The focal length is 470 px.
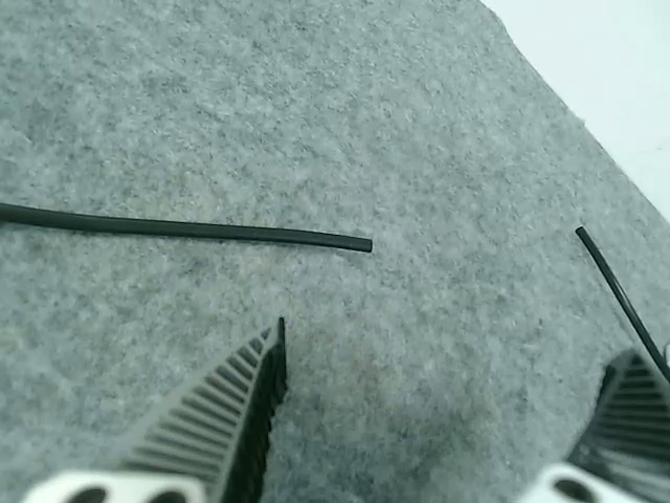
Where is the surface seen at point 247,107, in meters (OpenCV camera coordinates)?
(-0.036, -0.062, 0.202)

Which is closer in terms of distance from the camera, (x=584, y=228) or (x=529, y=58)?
(x=584, y=228)

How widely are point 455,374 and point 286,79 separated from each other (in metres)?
0.154

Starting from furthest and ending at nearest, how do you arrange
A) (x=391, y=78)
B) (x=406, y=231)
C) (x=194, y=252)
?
(x=391, y=78) > (x=406, y=231) > (x=194, y=252)

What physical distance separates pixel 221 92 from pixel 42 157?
0.246ft

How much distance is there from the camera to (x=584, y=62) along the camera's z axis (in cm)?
35.6

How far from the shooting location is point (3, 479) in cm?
11.6

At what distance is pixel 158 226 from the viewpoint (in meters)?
0.159

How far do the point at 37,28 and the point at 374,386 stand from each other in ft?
0.583

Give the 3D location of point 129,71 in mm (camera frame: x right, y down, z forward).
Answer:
(-77, -68, 179)

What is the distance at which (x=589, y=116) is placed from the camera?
1.223 feet

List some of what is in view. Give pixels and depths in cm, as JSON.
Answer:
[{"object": "grey desk", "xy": [209, 104], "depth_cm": 19.2}]

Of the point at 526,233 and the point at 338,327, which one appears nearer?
the point at 338,327

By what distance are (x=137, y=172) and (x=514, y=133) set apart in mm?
246

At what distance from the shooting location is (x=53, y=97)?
0.160 meters

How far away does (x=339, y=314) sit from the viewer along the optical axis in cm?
18.5

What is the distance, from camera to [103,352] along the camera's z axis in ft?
0.454

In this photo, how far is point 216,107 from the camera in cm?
19.3
